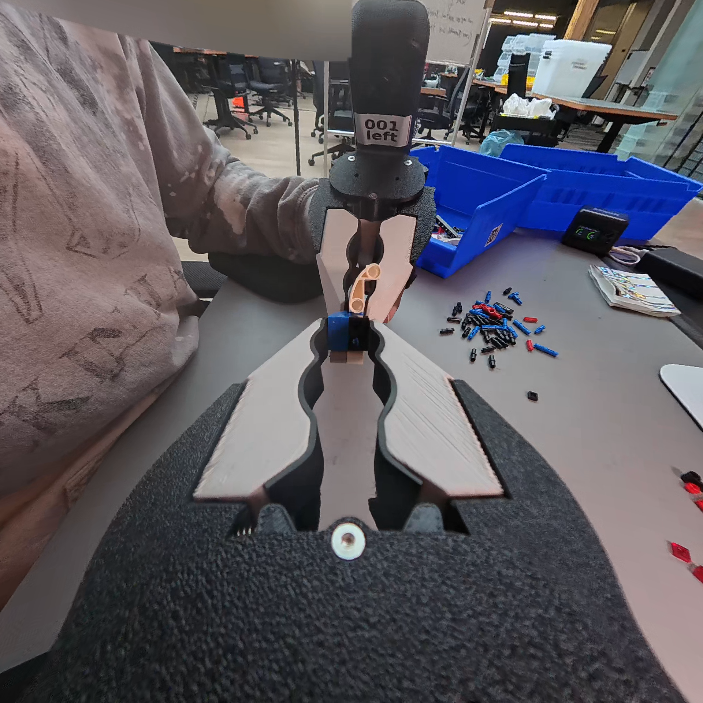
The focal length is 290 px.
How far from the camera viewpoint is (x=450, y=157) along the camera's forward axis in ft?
1.898

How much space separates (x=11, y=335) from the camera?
14.4 cm

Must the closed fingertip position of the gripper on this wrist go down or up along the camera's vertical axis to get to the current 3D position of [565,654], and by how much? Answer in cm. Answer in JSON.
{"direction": "down", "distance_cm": 5.6}

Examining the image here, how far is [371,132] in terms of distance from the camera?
215 mm

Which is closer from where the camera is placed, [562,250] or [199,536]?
[199,536]

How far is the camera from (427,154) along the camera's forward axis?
555mm

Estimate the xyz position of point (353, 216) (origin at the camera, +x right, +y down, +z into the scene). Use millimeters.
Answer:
(2, -96, 211)

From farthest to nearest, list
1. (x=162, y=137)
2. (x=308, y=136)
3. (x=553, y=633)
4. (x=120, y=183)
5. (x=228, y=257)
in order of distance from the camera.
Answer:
(x=308, y=136)
(x=228, y=257)
(x=162, y=137)
(x=120, y=183)
(x=553, y=633)

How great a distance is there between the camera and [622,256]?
20.14 inches

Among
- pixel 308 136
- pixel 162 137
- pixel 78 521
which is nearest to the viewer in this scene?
pixel 78 521

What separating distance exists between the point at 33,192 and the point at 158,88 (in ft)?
0.675

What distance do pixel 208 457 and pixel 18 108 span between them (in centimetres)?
22.0

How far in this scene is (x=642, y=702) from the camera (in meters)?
0.037

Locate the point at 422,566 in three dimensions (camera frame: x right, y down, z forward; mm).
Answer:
(12, 35, 49)

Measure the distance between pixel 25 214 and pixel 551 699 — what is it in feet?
0.822

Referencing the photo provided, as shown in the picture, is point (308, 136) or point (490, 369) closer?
point (490, 369)

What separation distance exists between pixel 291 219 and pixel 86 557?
32.4 centimetres

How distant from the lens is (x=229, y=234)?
0.360 meters

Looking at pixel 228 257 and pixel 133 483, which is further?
pixel 228 257

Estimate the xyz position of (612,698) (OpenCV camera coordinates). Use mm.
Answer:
(33, 43, 37)

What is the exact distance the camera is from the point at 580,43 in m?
3.029

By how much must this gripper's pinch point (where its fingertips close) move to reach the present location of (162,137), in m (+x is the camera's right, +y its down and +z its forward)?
(-0.183, -0.193, 0.133)

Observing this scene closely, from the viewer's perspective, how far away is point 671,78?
3849mm

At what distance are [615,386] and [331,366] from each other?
0.283 m

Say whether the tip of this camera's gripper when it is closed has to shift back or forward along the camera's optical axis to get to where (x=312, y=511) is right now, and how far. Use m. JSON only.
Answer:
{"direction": "forward", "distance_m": 0.041}

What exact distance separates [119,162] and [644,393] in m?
0.498

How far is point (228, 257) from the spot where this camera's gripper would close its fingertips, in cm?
29.8
